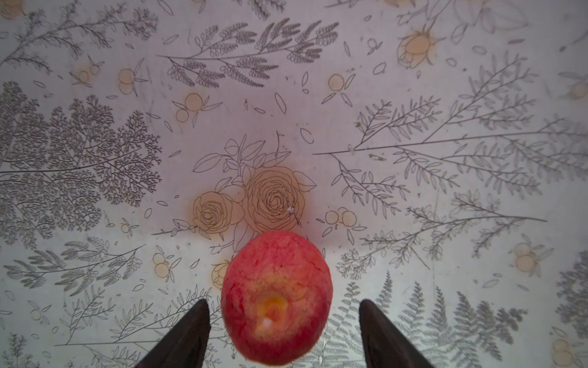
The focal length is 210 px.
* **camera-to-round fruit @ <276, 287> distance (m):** 0.086
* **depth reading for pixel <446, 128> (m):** 0.121
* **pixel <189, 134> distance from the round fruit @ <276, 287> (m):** 0.103
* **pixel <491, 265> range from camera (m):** 0.124
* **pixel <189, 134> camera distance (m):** 0.132
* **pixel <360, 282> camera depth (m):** 0.130
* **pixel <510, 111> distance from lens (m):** 0.118
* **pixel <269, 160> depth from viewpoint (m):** 0.130
